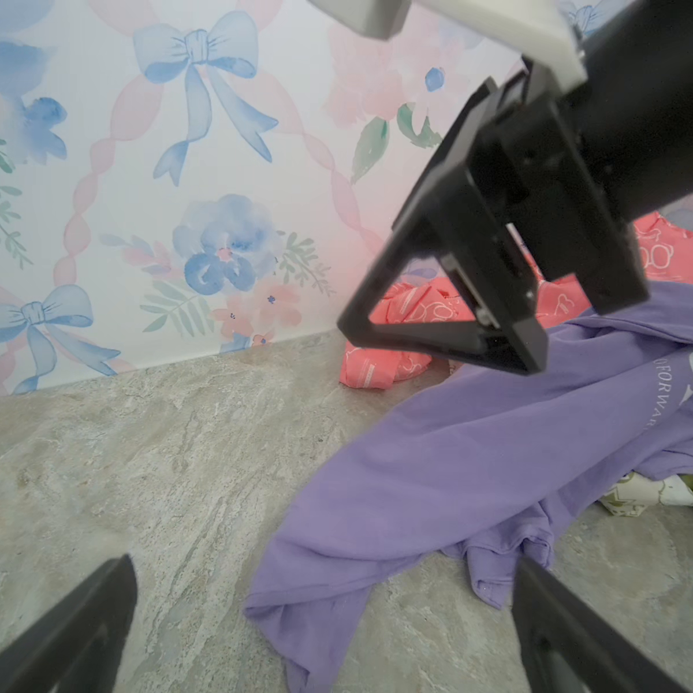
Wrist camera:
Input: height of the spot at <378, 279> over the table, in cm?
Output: 26.5 cm
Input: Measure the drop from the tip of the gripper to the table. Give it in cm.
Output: 23.1 cm
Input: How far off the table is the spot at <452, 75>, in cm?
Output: 32.7 cm
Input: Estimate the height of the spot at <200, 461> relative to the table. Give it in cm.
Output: 0.0 cm
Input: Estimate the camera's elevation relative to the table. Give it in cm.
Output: 32.5 cm
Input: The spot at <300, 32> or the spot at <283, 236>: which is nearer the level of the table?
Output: the spot at <283, 236>
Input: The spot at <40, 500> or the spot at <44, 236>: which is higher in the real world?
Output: the spot at <44, 236>
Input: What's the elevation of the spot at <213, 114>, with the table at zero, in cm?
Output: 30.0 cm
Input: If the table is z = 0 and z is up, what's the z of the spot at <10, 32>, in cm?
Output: 38.0 cm
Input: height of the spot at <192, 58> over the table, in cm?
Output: 35.4 cm
